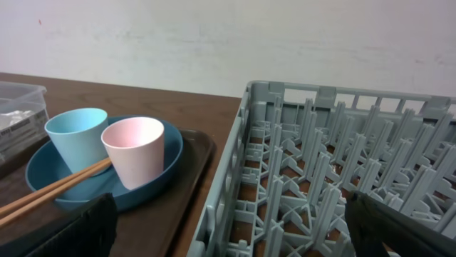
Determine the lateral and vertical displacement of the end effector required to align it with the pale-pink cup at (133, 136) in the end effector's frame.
Left: 13.1 centimetres / down: 7.5 centimetres
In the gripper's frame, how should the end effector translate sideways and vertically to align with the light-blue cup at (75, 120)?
Left: 22.3 centimetres / down: 5.9 centimetres
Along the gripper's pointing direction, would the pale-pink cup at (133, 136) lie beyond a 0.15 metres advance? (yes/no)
Yes
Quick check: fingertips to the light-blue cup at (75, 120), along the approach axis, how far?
23.7 centimetres
